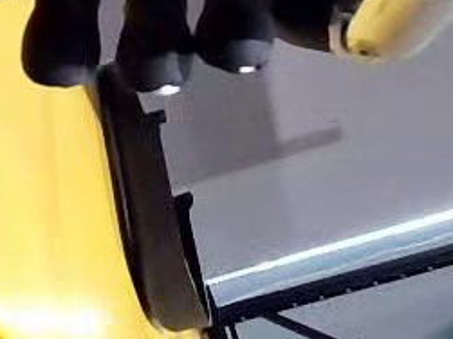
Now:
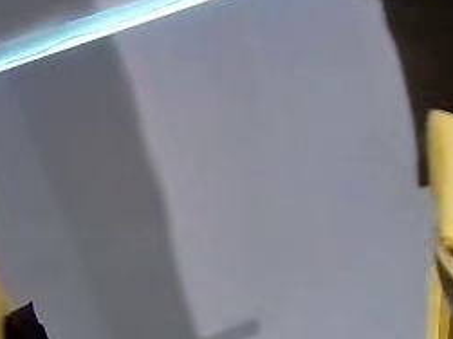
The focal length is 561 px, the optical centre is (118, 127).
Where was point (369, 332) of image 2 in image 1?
out of view
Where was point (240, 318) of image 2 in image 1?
[329, 122]
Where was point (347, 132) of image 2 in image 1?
out of view
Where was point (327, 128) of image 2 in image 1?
out of view
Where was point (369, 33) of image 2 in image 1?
out of view
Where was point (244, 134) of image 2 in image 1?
out of view
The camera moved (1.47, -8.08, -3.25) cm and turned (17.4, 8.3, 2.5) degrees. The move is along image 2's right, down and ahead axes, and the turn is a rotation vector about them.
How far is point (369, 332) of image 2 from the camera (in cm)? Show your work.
Same point in image 1: out of view, so can't triangulate
Depth by eye ≈ 138.5 cm
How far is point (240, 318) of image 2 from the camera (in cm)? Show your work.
Same point in image 1: (329, 122)
Lens distortion: small
Corrected for the turn = (329, 122) rotated by (-17.4, -8.3, -2.5) degrees = (250, 286)
Parallax in y = 286 - 318 = -32 px
Pixels from centre = 286 - 127 = 159 px
Depth = (focal length · move down - pixels from centre · move ahead) / parallax = (561 · (-8.08) - 159 · (-3.25)) / (-32) = (-4532.88 - (-516.75)) / (-32) = -4016.13 / (-32) = 125.5 cm
